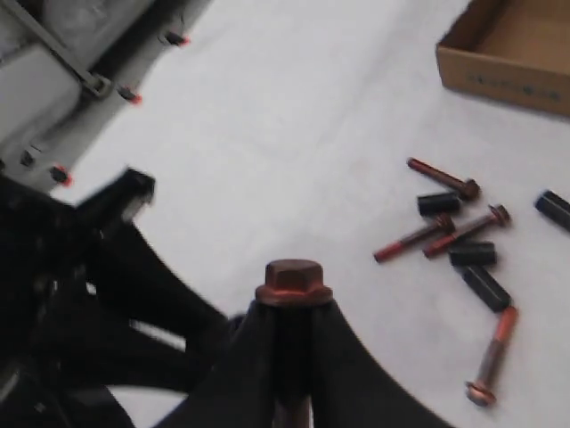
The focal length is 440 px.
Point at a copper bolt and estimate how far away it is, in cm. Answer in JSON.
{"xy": [479, 394], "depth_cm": 29.9}
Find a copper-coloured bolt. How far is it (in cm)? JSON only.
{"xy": [500, 216], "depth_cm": 35.8}
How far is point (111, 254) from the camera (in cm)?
18.2
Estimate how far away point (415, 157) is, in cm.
43.7
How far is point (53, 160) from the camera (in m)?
2.290
